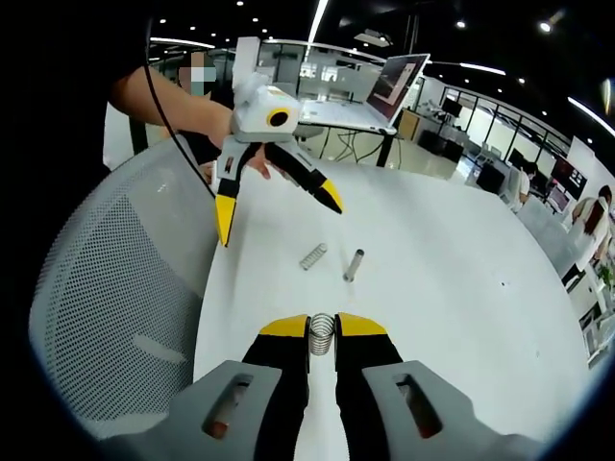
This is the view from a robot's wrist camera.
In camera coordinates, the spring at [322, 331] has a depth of 11.1 cm.
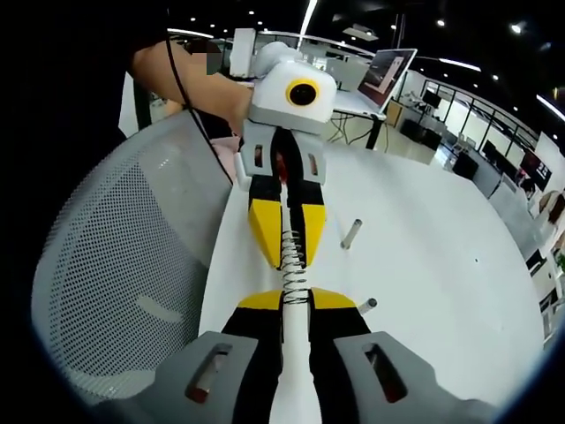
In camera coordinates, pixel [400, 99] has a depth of 406.4 cm.
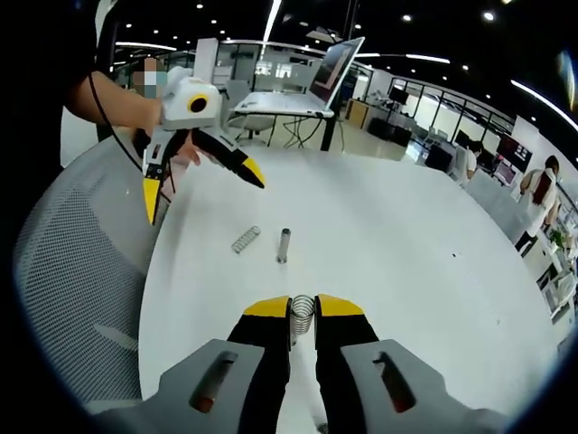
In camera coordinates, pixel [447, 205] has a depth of 52.7 cm.
